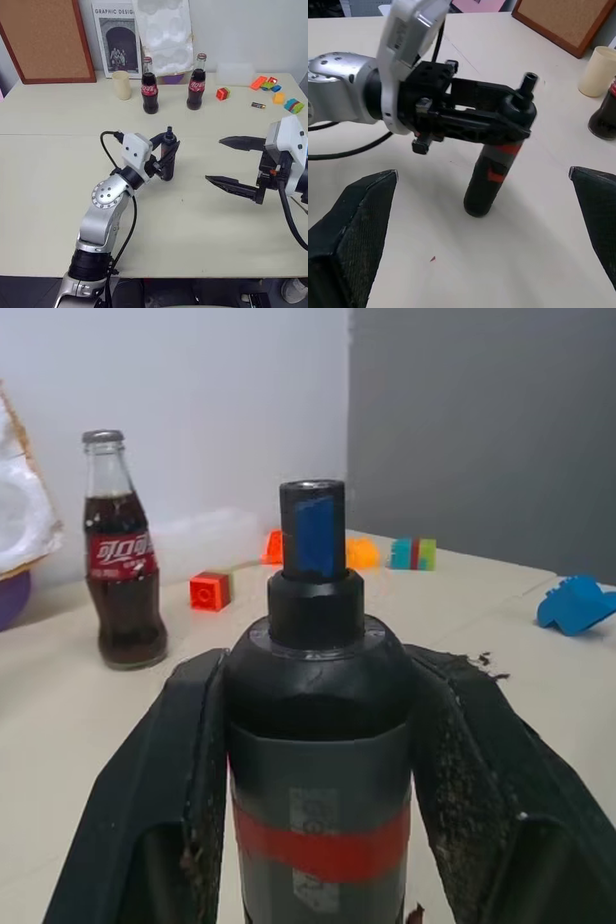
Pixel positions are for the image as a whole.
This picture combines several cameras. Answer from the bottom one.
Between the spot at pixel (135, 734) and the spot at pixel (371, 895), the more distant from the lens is the spot at pixel (371, 895).
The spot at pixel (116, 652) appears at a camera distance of 16 inches.
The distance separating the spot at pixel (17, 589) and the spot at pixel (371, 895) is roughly 19 inches.
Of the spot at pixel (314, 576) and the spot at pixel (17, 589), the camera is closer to the spot at pixel (314, 576).
